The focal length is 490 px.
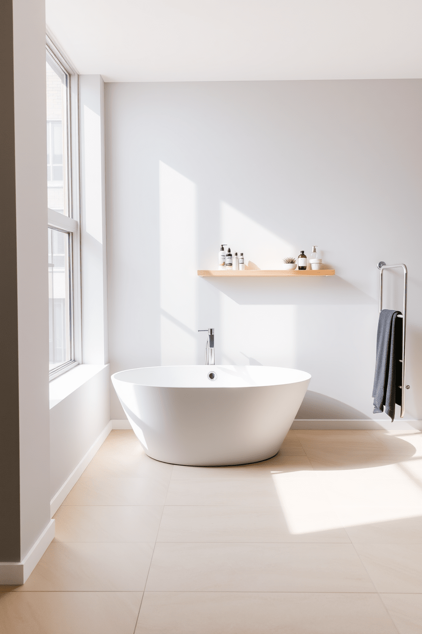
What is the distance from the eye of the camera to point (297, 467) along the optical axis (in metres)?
3.08

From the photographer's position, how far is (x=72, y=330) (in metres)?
3.68

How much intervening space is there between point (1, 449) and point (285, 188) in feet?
9.38

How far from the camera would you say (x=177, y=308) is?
3.90 metres

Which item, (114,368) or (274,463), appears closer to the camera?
(274,463)

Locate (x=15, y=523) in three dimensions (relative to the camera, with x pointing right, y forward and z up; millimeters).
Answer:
(-735, 1825, -775)

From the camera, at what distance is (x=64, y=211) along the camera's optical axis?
12.0 feet

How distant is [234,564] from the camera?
1.98 meters

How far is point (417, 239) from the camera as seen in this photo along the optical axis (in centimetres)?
382

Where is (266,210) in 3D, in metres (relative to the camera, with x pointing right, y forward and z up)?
(0.43, 3.84, 0.84)

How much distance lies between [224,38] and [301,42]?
0.51 metres

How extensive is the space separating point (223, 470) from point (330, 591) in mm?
1271

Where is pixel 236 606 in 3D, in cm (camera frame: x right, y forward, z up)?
(9, 172, -102)

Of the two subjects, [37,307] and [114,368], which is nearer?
[37,307]

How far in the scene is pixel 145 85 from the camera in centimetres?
380

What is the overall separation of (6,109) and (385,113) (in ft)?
9.91

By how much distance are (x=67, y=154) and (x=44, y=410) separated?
225 cm

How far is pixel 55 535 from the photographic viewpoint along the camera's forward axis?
2236 mm

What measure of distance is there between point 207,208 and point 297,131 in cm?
92

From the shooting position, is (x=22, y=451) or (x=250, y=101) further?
(x=250, y=101)

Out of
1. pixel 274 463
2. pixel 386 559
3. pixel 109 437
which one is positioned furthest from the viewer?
pixel 109 437

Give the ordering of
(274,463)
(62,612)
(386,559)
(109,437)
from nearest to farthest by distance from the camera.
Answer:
(62,612), (386,559), (274,463), (109,437)

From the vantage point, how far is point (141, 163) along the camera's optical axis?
12.6ft
